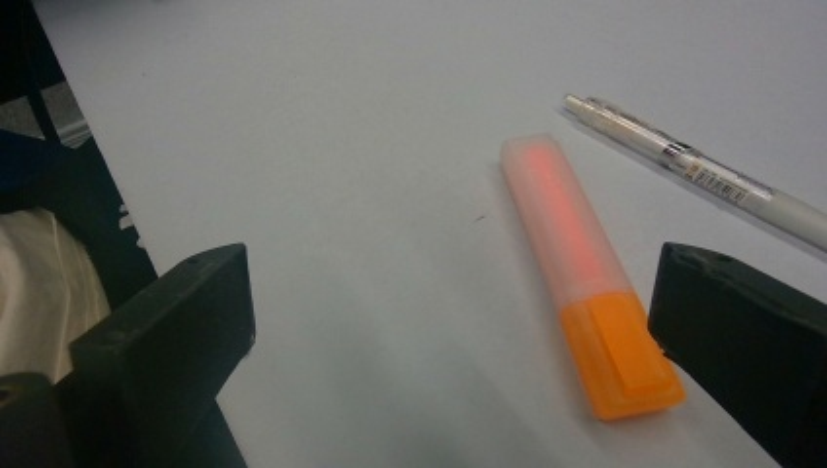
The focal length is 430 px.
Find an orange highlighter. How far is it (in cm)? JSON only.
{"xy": [584, 279], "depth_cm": 14.8}
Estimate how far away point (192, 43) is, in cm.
27.0
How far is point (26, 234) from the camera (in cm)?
26.8
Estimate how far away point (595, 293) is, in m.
0.143
